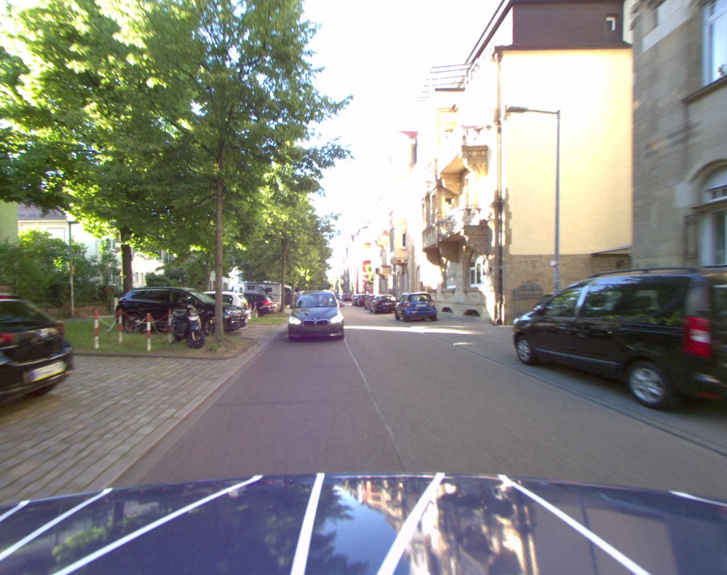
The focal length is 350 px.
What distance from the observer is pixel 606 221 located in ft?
54.2

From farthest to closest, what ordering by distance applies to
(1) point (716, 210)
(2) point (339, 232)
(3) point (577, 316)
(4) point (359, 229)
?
1. (4) point (359, 229)
2. (2) point (339, 232)
3. (1) point (716, 210)
4. (3) point (577, 316)

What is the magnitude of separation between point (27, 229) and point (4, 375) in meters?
21.9

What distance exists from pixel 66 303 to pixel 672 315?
67.0 ft

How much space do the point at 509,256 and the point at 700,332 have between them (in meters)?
11.9

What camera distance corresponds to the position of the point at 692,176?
8.15 m

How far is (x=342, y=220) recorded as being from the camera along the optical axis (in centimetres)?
2388

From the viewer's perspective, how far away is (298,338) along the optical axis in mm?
10456

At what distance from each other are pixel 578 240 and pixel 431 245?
7.25 meters

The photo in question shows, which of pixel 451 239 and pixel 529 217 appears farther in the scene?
pixel 451 239

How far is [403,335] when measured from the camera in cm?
1387

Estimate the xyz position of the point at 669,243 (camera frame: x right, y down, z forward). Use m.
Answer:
(6.52, -0.93, 8.60)

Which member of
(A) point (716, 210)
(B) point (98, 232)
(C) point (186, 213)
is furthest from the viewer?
(B) point (98, 232)

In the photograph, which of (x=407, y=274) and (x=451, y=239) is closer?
(x=451, y=239)

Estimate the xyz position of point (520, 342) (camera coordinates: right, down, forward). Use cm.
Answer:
(327, 118, 801)

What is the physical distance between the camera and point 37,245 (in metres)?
17.8

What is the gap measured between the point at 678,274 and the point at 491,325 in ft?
27.2

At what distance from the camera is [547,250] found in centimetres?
1619

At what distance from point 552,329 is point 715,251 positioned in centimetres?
419

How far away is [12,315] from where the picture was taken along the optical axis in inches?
156

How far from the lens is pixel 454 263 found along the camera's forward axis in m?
20.4

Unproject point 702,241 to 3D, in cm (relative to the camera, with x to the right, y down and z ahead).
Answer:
(675, -91, 811)

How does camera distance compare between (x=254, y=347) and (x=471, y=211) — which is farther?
(x=471, y=211)
